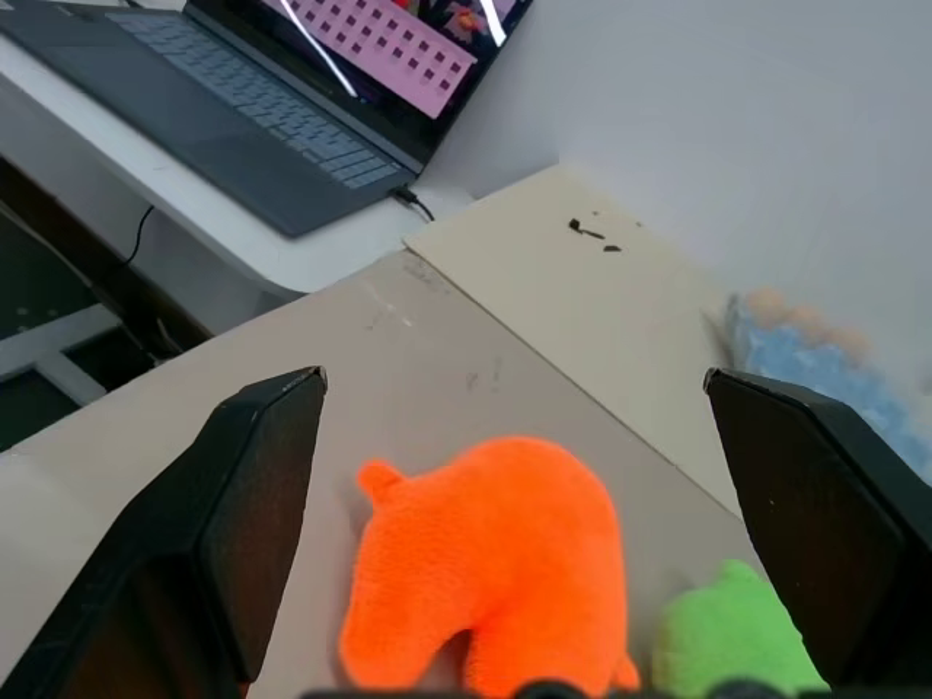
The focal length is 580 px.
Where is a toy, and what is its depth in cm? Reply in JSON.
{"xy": [495, 561], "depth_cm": 18.2}
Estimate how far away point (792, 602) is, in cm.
7.7
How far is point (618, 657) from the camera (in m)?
0.184
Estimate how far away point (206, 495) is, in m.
0.063
